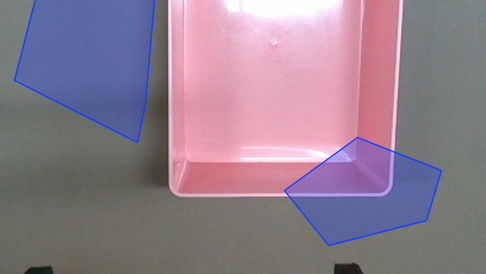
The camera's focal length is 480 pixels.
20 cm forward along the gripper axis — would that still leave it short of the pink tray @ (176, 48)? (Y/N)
Y

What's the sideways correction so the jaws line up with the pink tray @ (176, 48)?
left by 4.0 cm

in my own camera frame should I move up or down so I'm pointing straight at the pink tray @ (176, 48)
up

